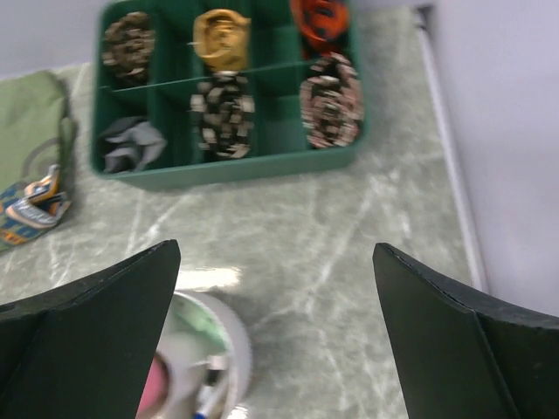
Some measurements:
**Is the spot at pixel column 213, row 335 at a shallower depth than the spot at pixel column 499, row 334?**
no

**Is the spot at pixel column 330, row 113 at a shallower depth than the spot at pixel column 452, row 321?**
no

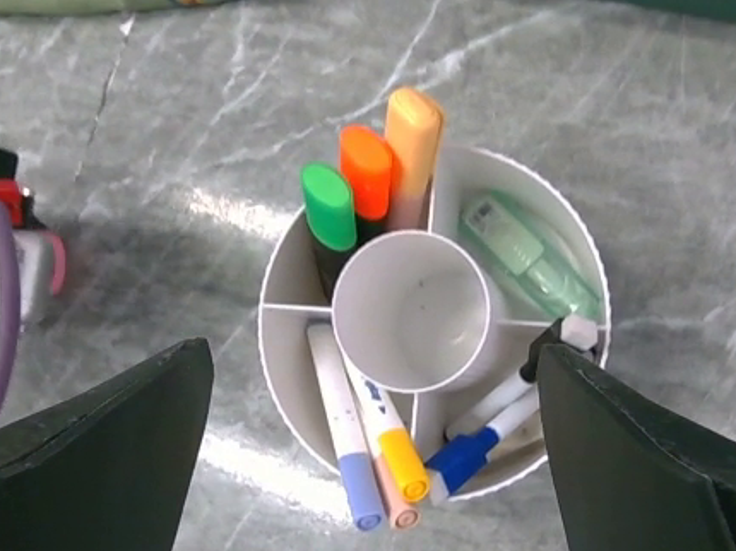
**Is the spot at pixel column 33, row 432 at a shallower depth than the spot at pixel column 180, row 375?**
yes

**Is the spot at pixel column 271, row 45 at a shallower depth than the spot at pixel column 351, row 171?**
no

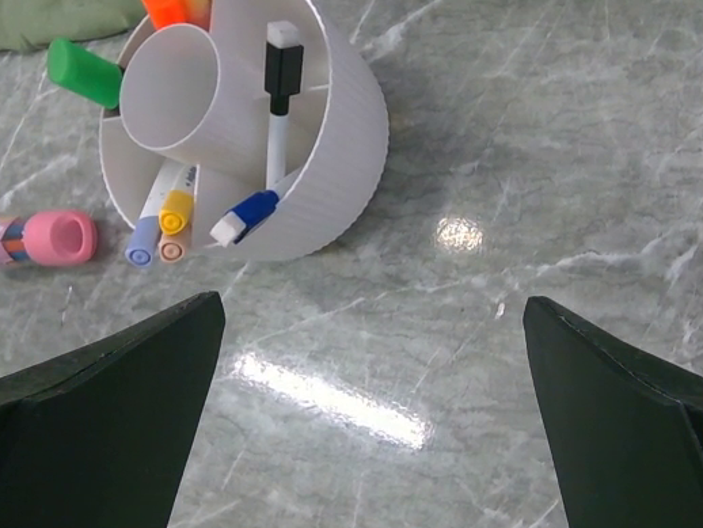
**Is the spot at pixel column 224, row 390 at a shallower depth than the spot at pixel column 73, row 394?**
no

**Is the spot at pixel column 239, row 308 at a shallower depth than the spot at pixel column 477, row 508?**
no

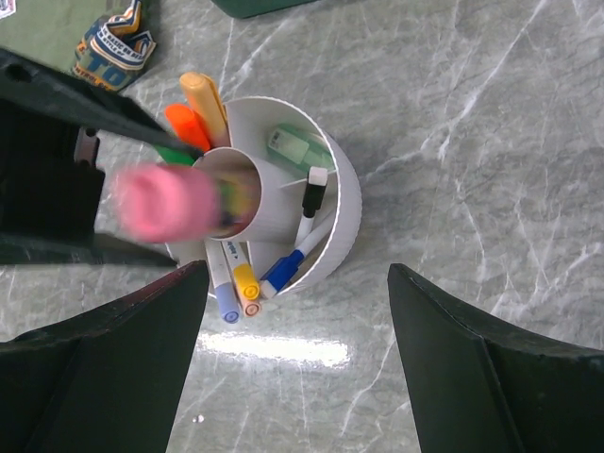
**Is the spot at pixel column 413, row 275 at a shallower depth than the spot at pixel column 252, row 275?**
yes

**Is the spot at pixel column 143, row 93 at a shallower depth than the spot at pixel column 331, row 321?**
no

